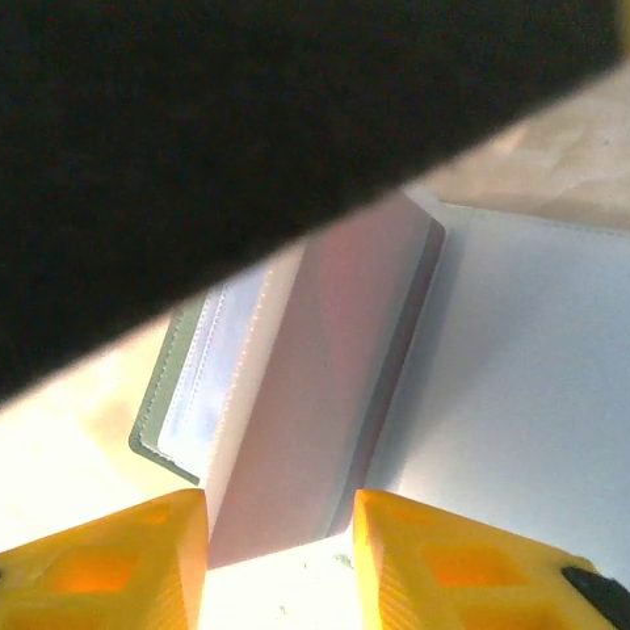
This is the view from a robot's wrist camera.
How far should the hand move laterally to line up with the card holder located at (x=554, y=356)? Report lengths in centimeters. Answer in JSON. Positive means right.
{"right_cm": 6.3}
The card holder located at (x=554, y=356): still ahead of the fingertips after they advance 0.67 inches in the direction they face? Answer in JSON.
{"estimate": true}
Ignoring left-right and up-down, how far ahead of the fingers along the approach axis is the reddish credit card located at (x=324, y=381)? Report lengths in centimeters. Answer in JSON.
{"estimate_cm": 3.0}
